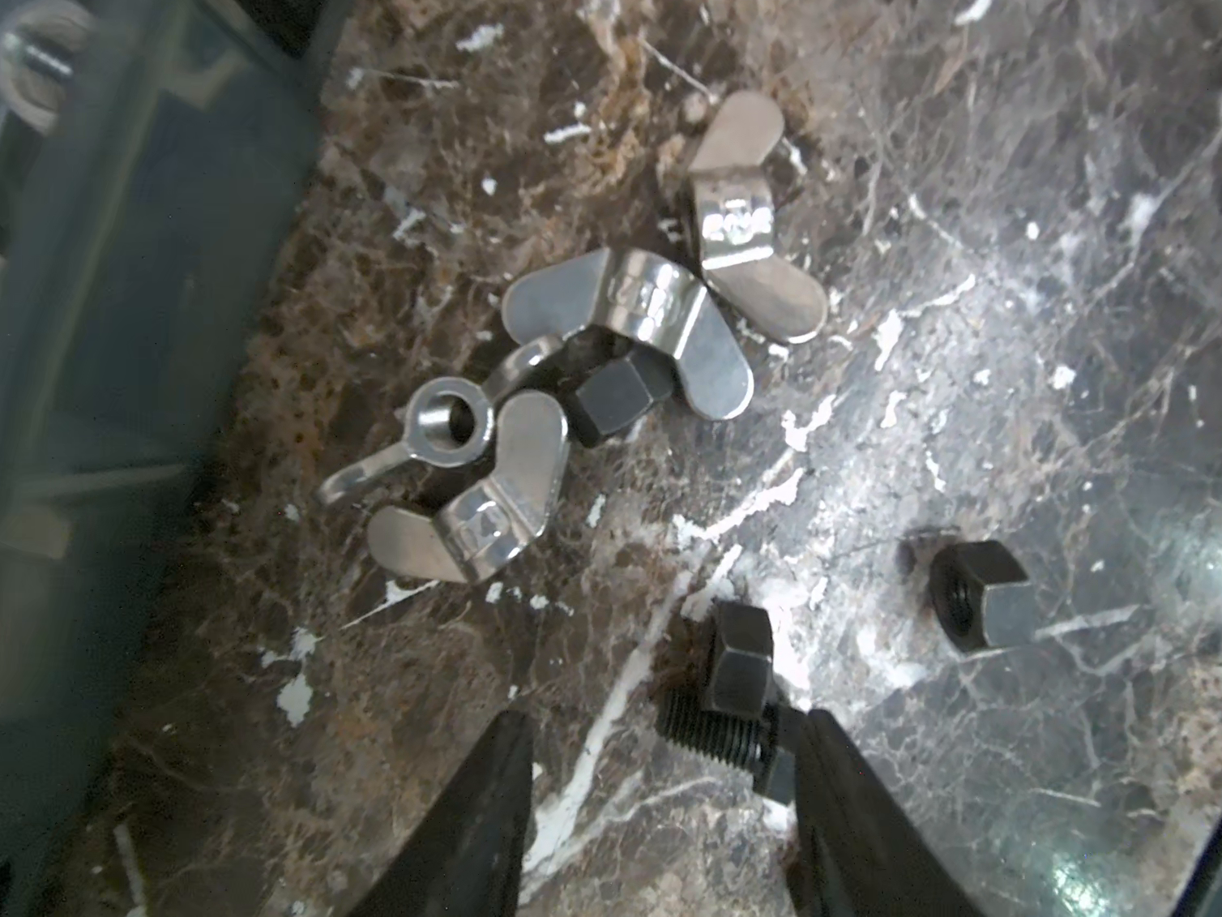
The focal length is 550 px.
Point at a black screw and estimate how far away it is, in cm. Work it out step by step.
Pixel: (715, 736)
Edge pixels: (660, 709), (760, 749)
Span in pixels = sqrt((760 - 660)**2 + (749 - 709)**2) = 108 px
Actual span ~ 2.3 cm
Distance from the camera = focal length * actual span / span in pixels = 550 * 2.3 / 108 = 11.7 cm
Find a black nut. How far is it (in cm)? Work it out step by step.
Pixel: (980, 587)
Edge pixels: (935, 609), (1030, 582)
Span in pixels = sqrt((1030 - 935)**2 + (609 - 582)**2) = 99 px
Actual span ~ 2.1 cm
Distance from the camera = focal length * actual span / span in pixels = 550 * 2.1 / 99 = 11.7 cm
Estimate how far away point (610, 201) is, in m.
0.12
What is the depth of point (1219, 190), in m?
0.13
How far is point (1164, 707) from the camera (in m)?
0.14
